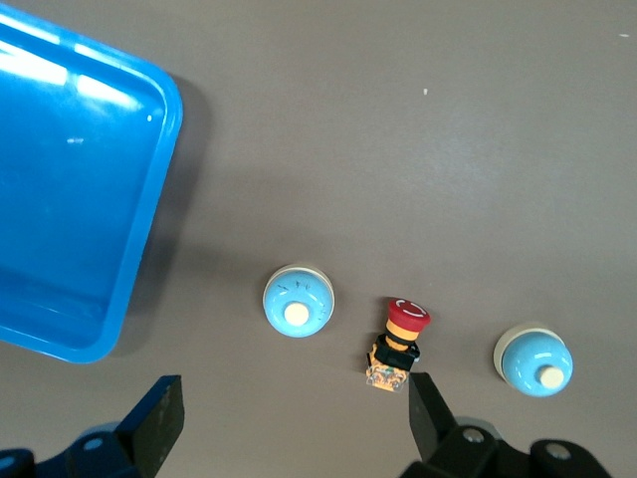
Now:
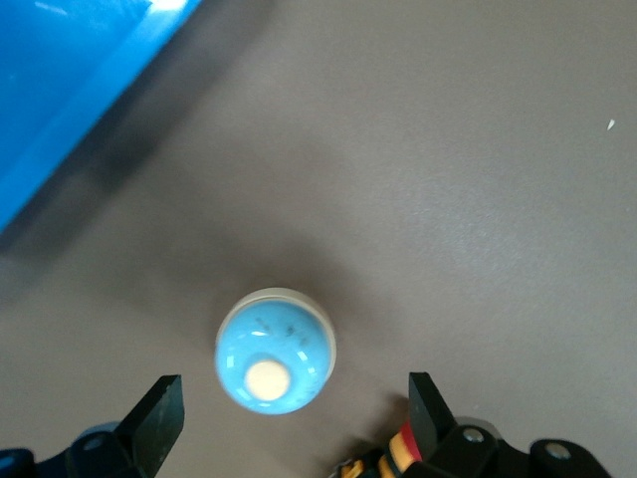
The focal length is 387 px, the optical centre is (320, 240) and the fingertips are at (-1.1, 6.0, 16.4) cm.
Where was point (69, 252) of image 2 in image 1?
[162, 299]
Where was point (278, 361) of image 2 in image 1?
[297, 302]
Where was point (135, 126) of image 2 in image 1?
[166, 220]
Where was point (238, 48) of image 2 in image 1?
[204, 145]
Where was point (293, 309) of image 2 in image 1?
[295, 272]
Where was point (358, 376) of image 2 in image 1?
[353, 297]
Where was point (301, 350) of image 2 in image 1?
[307, 291]
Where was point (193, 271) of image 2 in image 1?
[234, 277]
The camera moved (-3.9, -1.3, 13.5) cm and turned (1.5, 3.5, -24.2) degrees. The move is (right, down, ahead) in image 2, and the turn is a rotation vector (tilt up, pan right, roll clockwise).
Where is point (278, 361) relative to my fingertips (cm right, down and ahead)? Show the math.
Same point in image 1: (297, 302)
Lens distortion: small
With the camera's turn undone = (297, 302) rotated by (-1.5, -3.5, 24.2) degrees = (248, 293)
Disparity in y = 293 - 361 = -68 px
Pixels from centre = 293 - 240 = 53 px
Depth = (focal length * move down - pixels from centre * move ahead) / disparity = (387 * (-1.3) - 53 * 13.5) / (-68) = (-503.1 - 715.5) / (-68) = -1218.6 / (-68) = 17.9 cm
Right of the camera = (x - centre x) * depth / focal length = (278 - 320) * 17.9 / 387 = -1.9 cm
Down from the camera = (y - centre y) * depth / focal length = (361 - 240) * 17.9 / 387 = 5.6 cm
Offset = (right, down, depth) - fingertips = (-1.9, 5.6, 17.9) - (-1.1, 6.0, 16.4) = (-0.8, -0.4, 1.5) cm
Between the fingers? no
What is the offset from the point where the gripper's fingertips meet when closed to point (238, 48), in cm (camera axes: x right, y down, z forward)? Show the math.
Same point in image 1: (204, 145)
Lens distortion: small
With the camera's turn undone = (204, 145) rotated by (-1.5, -3.5, 24.2) degrees = (227, 110)
Disparity in y = 110 - 48 = 62 px
Pixels from centre = 110 - 240 = -130 px
Depth = (focal length * move down - pixels from centre * move ahead) / disparity = (387 * (-1.3) - (-130) * 13.5) / 62 = (-503.1 - (-1755)) / 62 = 1251.9 / 62 = 20.2 cm
Right of the camera ≈ -4.4 cm
Down from the camera ≈ -10.1 cm
Offset = (right, down, depth) - fingertips = (-4.4, -10.1, 20.2) - (-1.1, 6.0, 16.4) = (-3.3, -16.1, 3.8) cm
Between the fingers? no
